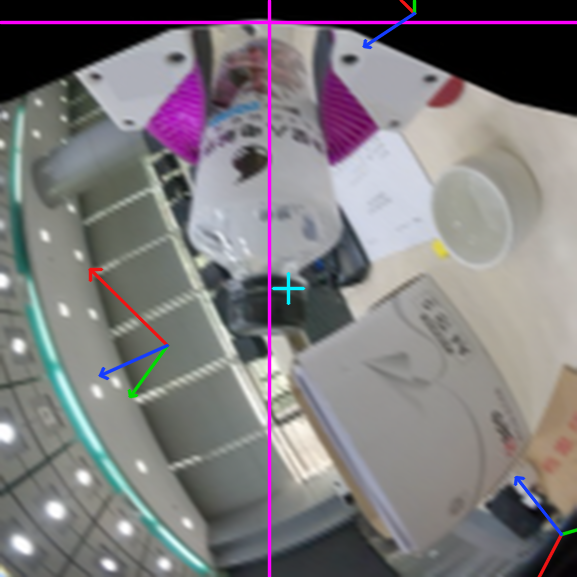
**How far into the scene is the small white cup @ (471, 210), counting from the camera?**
Around 0.22 m

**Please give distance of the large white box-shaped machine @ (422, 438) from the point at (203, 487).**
Around 5.41 m

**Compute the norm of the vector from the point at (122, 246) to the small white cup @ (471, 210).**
Around 6.05 m

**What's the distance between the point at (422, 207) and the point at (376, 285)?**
Around 0.21 m

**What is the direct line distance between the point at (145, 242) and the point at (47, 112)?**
Around 4.30 m

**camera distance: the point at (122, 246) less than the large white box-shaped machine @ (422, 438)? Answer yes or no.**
No

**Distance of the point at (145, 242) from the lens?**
Around 5.15 m

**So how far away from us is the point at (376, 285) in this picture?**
Around 0.51 m

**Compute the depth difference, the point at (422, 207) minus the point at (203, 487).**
Around -3.75 m

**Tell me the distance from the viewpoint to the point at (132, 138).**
Around 3.52 m

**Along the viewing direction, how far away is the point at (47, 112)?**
Around 3.58 m

